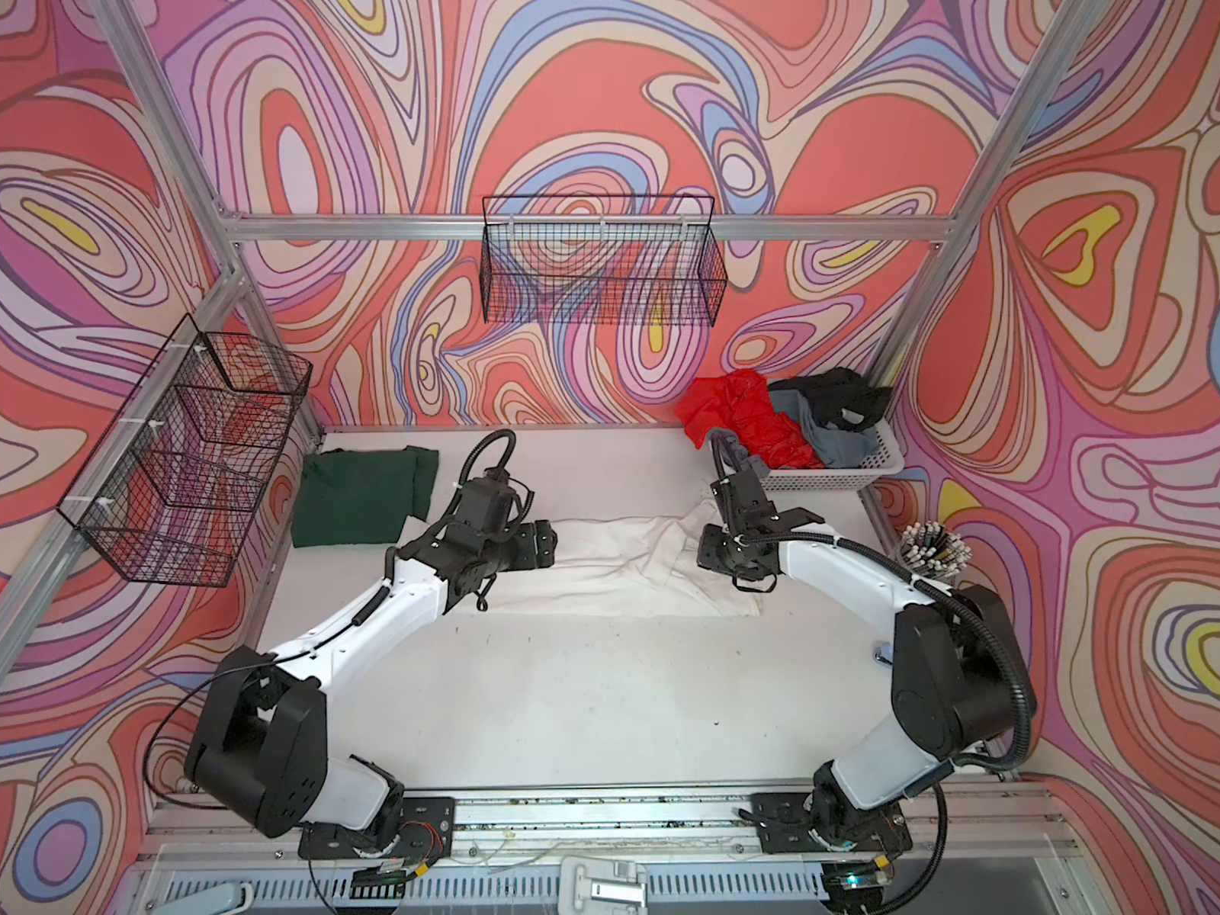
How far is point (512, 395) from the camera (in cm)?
122.6
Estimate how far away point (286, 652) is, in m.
0.461
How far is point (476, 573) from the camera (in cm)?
63.9
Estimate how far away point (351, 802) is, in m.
0.586
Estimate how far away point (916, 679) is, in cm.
47.5
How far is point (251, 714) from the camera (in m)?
0.470
